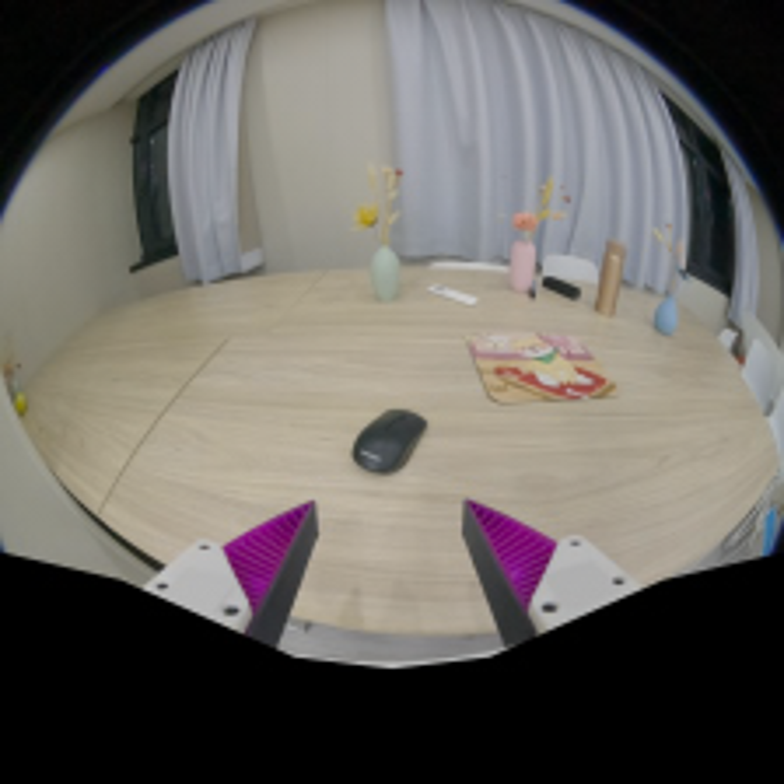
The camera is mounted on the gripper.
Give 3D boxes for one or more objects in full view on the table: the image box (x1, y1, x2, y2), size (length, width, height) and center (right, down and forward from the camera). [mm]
black computer mouse: [354, 410, 427, 472], [90, 54, 32], [0, 60, 352] mm

